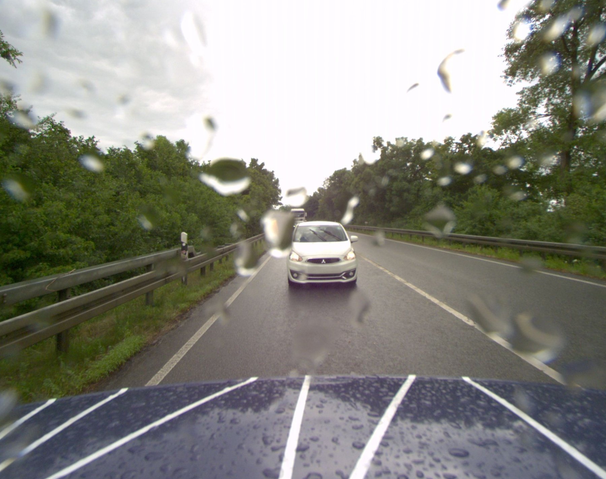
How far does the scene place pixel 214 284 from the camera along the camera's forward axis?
313 inches

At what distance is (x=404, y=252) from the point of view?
14294mm

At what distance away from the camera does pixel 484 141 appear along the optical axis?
22.4 meters

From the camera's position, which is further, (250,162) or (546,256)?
(250,162)

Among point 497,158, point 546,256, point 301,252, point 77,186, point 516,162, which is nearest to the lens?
point 301,252

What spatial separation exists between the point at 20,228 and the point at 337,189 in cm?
7297

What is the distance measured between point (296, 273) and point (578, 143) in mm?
23382

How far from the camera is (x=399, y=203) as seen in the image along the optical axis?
34217 mm

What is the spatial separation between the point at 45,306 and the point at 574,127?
28.5 metres

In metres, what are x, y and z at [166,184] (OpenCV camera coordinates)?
(-6.73, -2.77, 15.19)

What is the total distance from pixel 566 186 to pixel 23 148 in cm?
2624

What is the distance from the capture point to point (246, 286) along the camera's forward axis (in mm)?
8042

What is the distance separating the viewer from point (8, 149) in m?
7.75

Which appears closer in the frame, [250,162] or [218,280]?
[218,280]

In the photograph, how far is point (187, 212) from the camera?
12.8 metres

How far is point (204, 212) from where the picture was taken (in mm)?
12822

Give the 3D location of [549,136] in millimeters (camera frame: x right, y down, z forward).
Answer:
(17724, -7427, 21311)

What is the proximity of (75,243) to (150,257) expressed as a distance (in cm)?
217

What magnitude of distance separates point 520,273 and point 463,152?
15698 mm

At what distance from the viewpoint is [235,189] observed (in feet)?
130

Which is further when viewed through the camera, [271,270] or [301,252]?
[271,270]

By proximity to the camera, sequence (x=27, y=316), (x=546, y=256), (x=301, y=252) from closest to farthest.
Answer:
(x=27, y=316), (x=301, y=252), (x=546, y=256)

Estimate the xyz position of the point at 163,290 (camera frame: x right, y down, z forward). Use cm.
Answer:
(-244, 87, 549)
